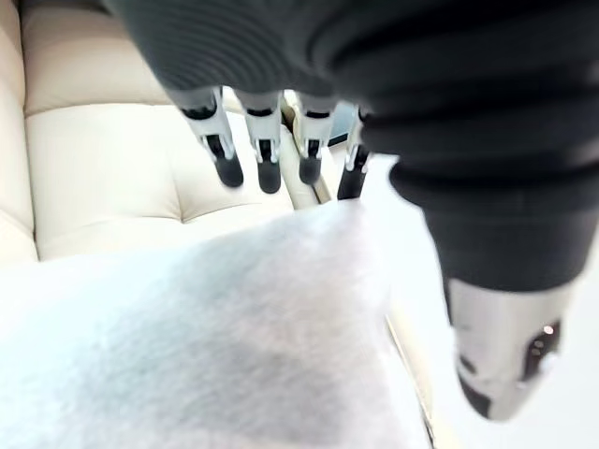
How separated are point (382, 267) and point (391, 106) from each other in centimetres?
4.8

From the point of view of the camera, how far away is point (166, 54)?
0.060 meters

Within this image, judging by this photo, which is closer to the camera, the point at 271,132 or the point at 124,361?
the point at 124,361

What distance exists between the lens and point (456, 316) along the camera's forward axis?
7.4 centimetres

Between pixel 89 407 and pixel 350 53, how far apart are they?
0.113 meters

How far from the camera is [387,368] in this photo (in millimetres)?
72

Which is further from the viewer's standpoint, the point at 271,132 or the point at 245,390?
the point at 271,132

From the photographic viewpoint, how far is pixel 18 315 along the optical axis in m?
0.099

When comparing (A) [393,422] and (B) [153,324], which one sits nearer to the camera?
(A) [393,422]

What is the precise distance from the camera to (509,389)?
3.16 inches

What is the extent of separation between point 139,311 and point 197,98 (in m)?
0.073

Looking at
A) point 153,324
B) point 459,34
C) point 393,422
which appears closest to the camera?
point 459,34

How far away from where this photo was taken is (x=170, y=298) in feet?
0.333

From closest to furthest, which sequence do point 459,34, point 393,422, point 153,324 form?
1. point 459,34
2. point 393,422
3. point 153,324

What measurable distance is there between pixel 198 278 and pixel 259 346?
0.134 feet

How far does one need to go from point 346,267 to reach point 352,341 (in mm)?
23

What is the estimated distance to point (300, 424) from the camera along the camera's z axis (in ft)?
0.232

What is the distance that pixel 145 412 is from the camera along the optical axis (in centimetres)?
8.2

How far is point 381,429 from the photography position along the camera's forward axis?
67mm

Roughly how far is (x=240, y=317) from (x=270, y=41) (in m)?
0.081

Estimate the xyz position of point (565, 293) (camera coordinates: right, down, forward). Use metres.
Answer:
(0.059, 0.014, 0.064)

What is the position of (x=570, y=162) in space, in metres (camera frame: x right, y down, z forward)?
(0.049, -0.013, 0.052)

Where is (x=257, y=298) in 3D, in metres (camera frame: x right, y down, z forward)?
(-0.016, 0.021, 0.091)
